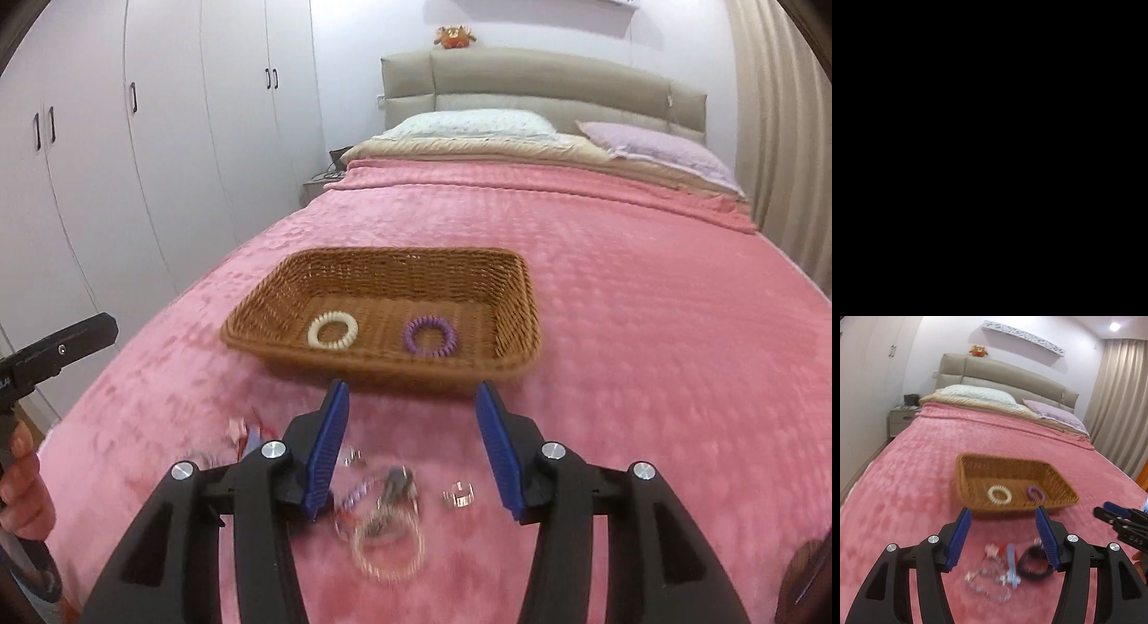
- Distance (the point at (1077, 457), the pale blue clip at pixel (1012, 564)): 854 mm
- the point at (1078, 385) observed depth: 1815 mm
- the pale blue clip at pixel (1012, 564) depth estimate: 204 mm
